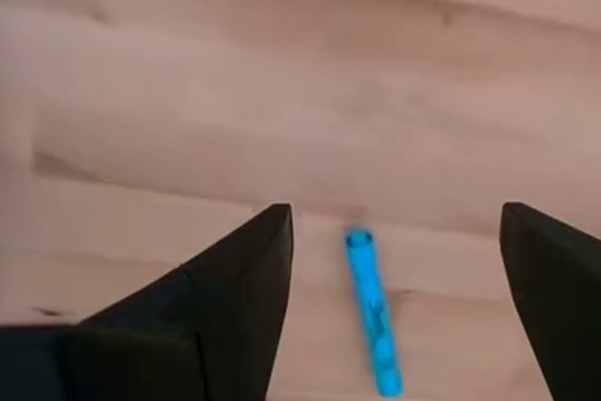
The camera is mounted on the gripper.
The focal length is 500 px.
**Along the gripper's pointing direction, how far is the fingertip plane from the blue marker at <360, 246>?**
That'd be 17.6 centimetres.

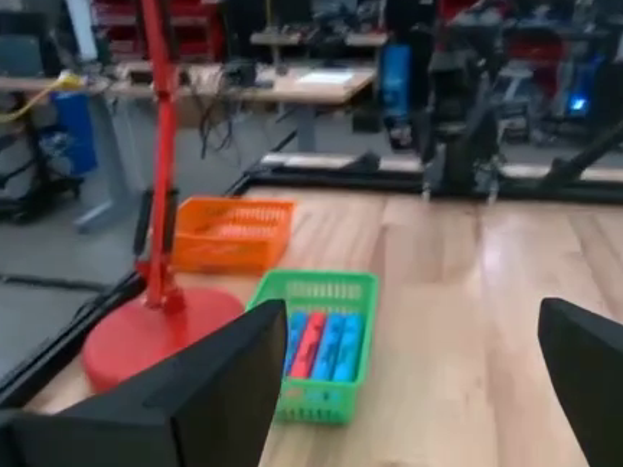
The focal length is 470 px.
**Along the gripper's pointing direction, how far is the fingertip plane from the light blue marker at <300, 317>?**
That'd be 31.4 centimetres.

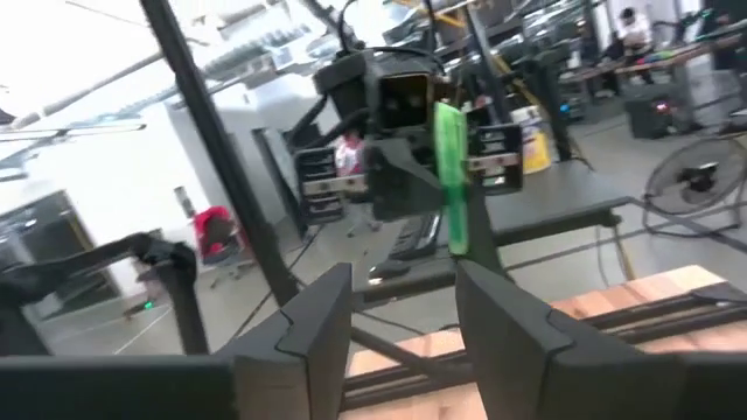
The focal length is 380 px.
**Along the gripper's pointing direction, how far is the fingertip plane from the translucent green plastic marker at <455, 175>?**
That'd be 12.6 centimetres.

